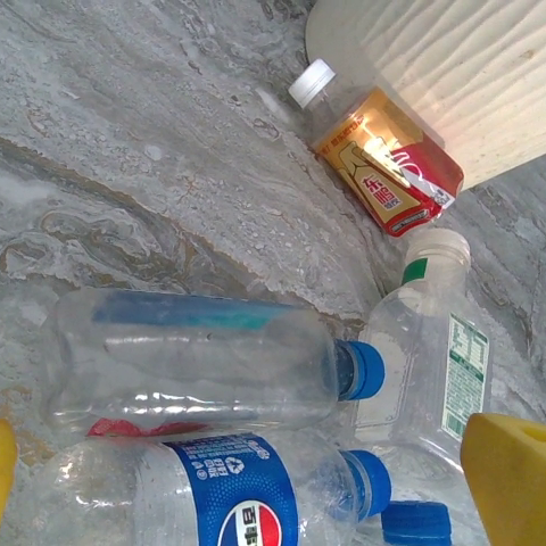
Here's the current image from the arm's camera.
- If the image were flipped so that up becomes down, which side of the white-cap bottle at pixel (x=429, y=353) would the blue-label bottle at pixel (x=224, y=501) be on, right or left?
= left
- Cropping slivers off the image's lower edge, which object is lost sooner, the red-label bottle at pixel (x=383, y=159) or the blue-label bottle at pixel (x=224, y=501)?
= the blue-label bottle
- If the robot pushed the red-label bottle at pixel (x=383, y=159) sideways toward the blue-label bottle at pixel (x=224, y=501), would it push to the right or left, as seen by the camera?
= left
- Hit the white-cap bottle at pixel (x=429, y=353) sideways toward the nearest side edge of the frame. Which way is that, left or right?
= right
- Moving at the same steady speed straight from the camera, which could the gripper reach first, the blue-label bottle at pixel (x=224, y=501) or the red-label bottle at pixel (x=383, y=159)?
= the blue-label bottle
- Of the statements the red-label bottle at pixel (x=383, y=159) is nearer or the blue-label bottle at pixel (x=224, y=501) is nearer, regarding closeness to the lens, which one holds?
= the blue-label bottle is nearer
